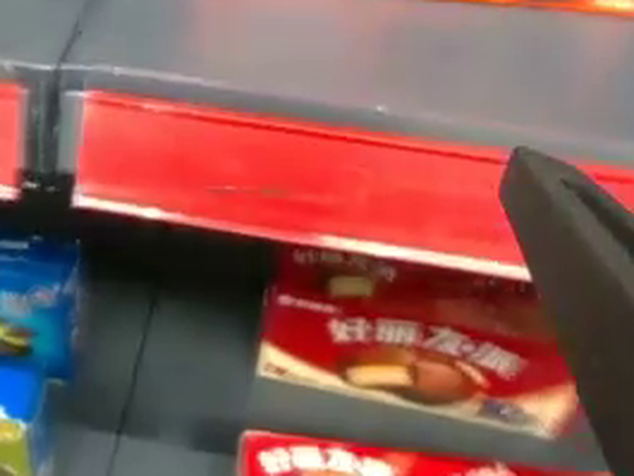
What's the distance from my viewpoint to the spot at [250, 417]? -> 685 millimeters
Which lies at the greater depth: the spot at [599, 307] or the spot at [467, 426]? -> The spot at [467, 426]
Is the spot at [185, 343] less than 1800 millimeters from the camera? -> Yes
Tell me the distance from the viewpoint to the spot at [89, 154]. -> 262 millimeters
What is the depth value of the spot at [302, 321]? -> 667 millimeters
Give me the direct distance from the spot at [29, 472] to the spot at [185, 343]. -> 211 millimeters
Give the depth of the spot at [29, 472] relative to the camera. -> 532 millimeters
